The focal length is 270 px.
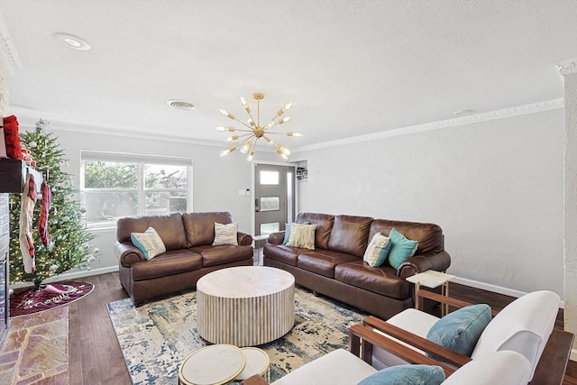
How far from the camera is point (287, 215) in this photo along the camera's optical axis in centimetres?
710

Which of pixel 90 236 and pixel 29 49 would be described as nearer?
pixel 29 49

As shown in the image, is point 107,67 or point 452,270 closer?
point 107,67

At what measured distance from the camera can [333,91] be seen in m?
2.84

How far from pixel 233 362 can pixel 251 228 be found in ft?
16.2

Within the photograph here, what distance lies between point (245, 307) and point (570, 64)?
11.0 feet

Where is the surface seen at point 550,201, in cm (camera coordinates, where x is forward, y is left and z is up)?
(320, -311, -11)

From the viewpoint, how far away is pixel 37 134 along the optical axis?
3.44 m

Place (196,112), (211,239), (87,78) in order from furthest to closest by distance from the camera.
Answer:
(211,239), (196,112), (87,78)

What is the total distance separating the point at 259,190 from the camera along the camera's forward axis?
6492 mm

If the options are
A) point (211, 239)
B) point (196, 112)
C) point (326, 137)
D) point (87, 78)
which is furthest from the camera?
point (326, 137)

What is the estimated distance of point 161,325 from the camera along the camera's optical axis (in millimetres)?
2719

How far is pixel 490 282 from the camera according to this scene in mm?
3662

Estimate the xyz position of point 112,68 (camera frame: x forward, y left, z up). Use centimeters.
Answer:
(230, 151, 106)

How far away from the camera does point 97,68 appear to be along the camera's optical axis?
2289mm

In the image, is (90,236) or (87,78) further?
(90,236)

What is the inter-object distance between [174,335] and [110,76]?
246 centimetres

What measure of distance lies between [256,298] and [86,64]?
2410 millimetres

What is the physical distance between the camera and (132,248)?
3.45 metres

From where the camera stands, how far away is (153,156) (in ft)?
16.4

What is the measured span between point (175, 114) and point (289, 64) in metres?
2.17

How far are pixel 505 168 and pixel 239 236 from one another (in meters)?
3.92

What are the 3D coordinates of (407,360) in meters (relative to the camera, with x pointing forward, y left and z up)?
(1.28, -0.56, -0.80)
